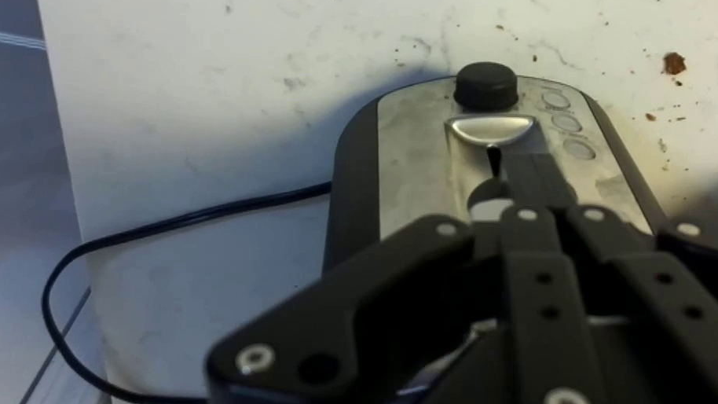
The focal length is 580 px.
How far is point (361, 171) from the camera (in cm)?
24.7
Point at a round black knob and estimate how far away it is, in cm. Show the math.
Location: (487, 86)
Endpoints: (455, 86), (517, 86)
Size in pixels = 517 - 455 = 62 px
Physical size ≈ 2.8 cm
Depth = focal length * physical size / size in pixels = 580 * 2.8 / 62 = 26.2 cm
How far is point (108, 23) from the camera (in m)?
0.275
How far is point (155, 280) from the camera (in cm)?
36.7
